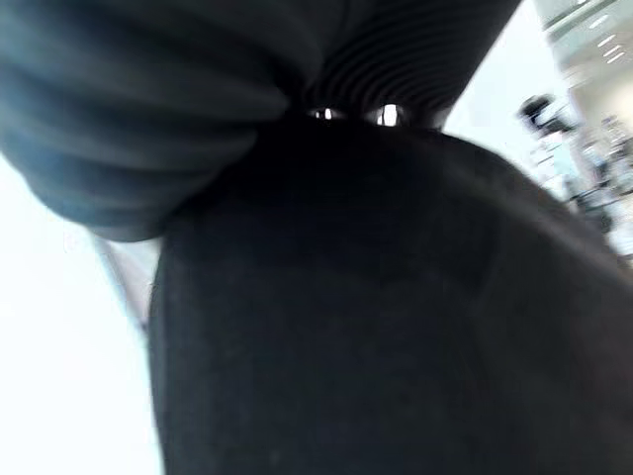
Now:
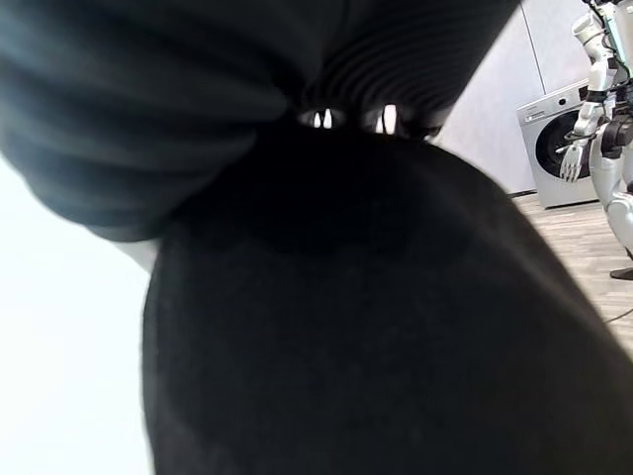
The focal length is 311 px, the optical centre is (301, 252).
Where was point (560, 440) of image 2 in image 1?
on the gripper
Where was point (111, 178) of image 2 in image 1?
on the gripper
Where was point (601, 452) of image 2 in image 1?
on the gripper
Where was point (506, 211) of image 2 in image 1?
on the gripper
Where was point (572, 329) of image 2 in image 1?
on the gripper
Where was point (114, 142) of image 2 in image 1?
on the gripper
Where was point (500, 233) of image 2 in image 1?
on the gripper
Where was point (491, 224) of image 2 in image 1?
on the gripper
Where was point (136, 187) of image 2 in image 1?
on the gripper
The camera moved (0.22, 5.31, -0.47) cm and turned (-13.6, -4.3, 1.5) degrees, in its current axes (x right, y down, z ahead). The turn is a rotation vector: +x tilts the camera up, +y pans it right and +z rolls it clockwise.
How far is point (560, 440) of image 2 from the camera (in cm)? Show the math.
In image 1: it moves with the camera, so can't triangulate
Depth ≈ 5.7 cm
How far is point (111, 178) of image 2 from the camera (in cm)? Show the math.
In image 1: it moves with the camera, so can't triangulate
Depth ≈ 7.2 cm
